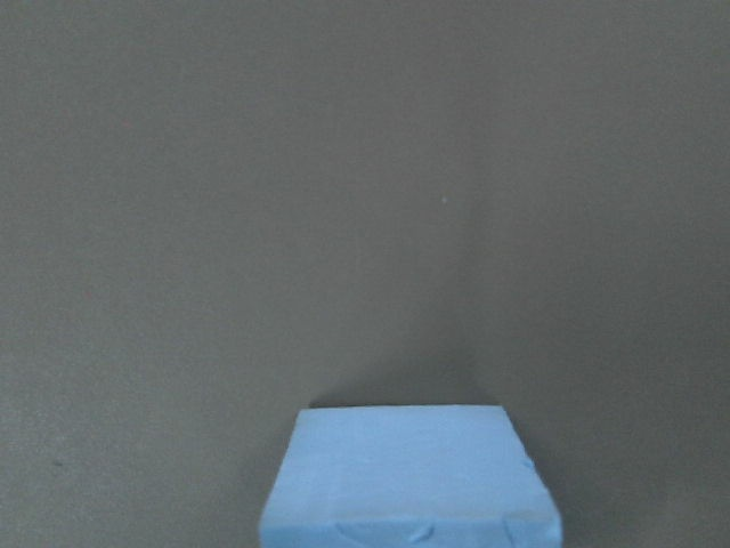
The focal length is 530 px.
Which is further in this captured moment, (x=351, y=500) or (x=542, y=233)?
(x=542, y=233)

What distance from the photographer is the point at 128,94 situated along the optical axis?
0.162m

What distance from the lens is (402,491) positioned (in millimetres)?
118

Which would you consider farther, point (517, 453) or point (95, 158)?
point (95, 158)

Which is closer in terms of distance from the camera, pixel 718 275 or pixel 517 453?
pixel 517 453

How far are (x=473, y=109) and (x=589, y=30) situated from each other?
39 millimetres

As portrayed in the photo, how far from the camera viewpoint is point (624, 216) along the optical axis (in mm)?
158

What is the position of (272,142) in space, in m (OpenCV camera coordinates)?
(-0.028, -0.041, 0.161)

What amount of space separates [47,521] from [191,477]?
0.056m

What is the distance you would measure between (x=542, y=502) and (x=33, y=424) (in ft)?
0.540

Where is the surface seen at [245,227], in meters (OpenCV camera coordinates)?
(-0.037, -0.015, 0.165)

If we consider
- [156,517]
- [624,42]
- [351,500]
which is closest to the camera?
[351,500]

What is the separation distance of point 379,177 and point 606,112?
0.225 feet

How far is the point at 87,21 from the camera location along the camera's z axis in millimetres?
159

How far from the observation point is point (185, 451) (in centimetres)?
17.7

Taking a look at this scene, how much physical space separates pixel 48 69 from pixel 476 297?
5.88 inches

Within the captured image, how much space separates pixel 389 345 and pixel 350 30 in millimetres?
96

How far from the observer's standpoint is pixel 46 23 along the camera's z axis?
160mm

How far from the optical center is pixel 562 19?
0.495ft

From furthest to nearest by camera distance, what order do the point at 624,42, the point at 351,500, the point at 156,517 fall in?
1. the point at 156,517
2. the point at 624,42
3. the point at 351,500

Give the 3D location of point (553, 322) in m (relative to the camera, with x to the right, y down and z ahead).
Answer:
(0.058, 0.014, 0.164)

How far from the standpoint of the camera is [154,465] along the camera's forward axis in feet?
0.586

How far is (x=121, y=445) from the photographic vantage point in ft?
0.585
